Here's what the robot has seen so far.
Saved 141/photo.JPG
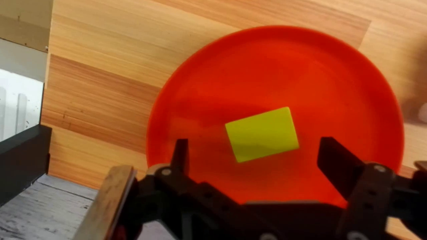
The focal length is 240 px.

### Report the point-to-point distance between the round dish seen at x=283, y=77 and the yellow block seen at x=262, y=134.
4.7 centimeters

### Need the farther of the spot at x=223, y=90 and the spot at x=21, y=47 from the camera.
The spot at x=21, y=47

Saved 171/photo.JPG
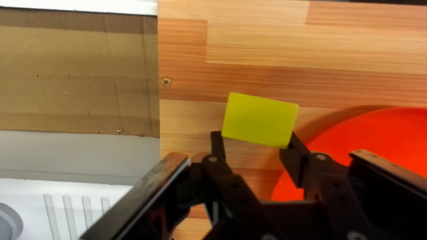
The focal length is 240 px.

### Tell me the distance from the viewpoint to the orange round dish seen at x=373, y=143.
21.1 centimeters

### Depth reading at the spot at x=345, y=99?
20.0 centimeters

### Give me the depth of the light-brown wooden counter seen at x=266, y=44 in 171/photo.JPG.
18.5 centimeters

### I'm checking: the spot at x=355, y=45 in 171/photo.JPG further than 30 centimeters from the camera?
No

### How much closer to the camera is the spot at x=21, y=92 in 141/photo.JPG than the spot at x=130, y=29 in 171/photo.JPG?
5.4 centimeters

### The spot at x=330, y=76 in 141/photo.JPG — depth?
18.2 centimeters

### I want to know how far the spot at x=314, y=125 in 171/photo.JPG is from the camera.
21.0 centimeters

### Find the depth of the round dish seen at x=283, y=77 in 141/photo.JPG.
18.7 centimeters

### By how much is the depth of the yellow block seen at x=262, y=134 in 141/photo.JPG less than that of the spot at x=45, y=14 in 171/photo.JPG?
7.2 centimeters

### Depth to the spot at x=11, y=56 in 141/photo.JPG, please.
25.0 centimeters

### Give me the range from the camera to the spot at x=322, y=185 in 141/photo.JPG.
20.7 centimeters

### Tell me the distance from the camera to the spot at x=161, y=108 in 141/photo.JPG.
19.4 centimeters

